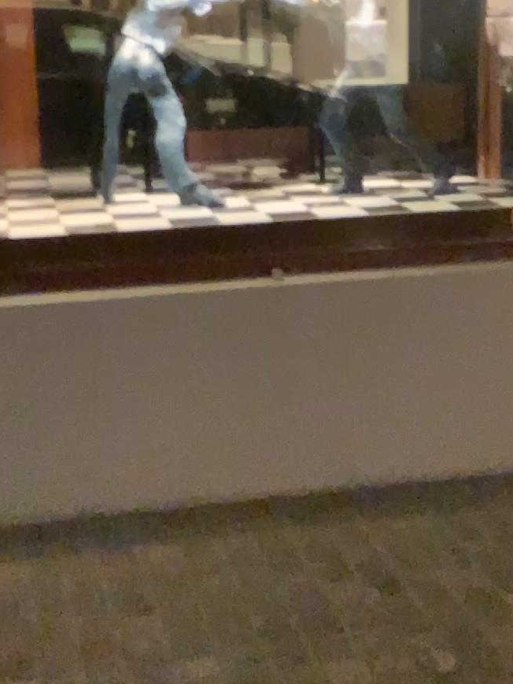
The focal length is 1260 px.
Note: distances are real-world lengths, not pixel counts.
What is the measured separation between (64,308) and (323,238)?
0.80 metres

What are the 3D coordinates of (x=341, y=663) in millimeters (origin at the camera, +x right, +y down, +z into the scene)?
(194, 720, 2919)

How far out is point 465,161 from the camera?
4.52m

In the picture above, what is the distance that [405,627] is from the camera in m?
3.06

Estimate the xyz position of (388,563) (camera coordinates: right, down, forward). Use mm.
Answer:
(349, 578, 3369)

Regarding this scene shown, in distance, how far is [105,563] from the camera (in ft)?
11.2

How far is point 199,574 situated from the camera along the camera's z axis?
10.9ft

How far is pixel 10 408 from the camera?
3564 mm

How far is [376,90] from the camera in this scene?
13.1ft

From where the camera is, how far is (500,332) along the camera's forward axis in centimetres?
385

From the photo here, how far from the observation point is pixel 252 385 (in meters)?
3.71

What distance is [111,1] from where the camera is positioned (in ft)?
11.5

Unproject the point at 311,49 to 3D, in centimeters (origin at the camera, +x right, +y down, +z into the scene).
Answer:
(17, -92, 391)
